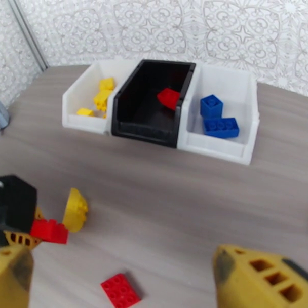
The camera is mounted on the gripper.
lateral correction for the loose red brick seen at (120, 289): left by 0.3 inches
vertical error from the gripper axis to the loose red brick seen at (120, 289), wrist view: down by 6.6 inches
